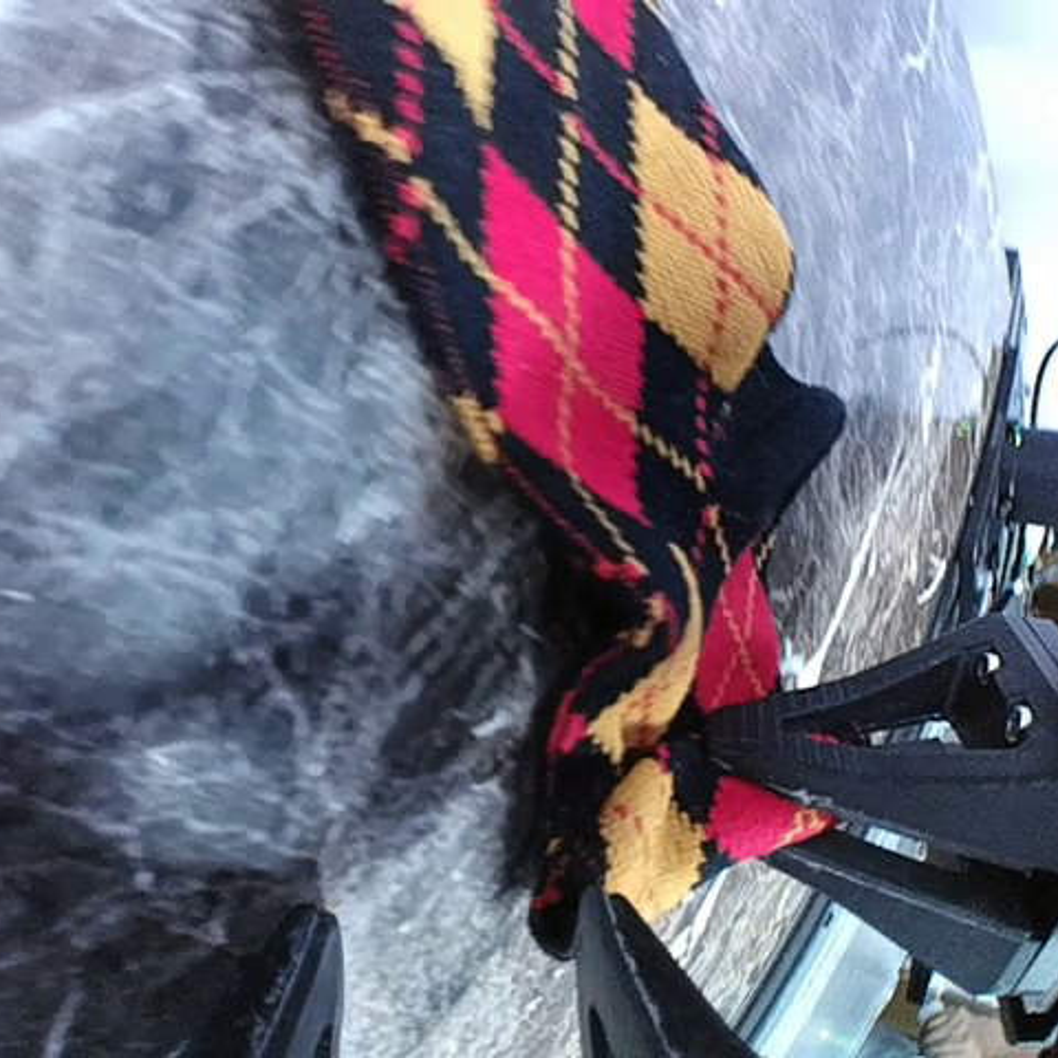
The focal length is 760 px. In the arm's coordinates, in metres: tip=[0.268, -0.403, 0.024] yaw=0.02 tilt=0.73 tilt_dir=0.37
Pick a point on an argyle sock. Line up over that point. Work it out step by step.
Argyle sock: at (587, 247)
Going straight down, the gripper lands at: (393, 885)
Offset right in the image: about 0.032 m
Offset up in the image: about 0.090 m
Image right, in the arm's axes = (cos(yaw), sin(yaw)) = (cos(0.02), sin(0.02)) = (1.000, 0.020)
Image up, in the arm's axes = (-sin(yaw), cos(yaw)) = (-0.020, 1.000)
Move = offset right * image right + offset up * image up = 0.032 * (1.000, 0.020) + 0.090 * (-0.020, 1.000) = (0.030, 0.091) m
Goal = tip + move = (0.268, -0.403) + (0.030, 0.091) = (0.298, -0.312) m
Distance to move = sqrt(0.030^2 + 0.091^2) = 0.096 m
Lined up already (within 0.02 m)? 0.096 >= 0.02, so no
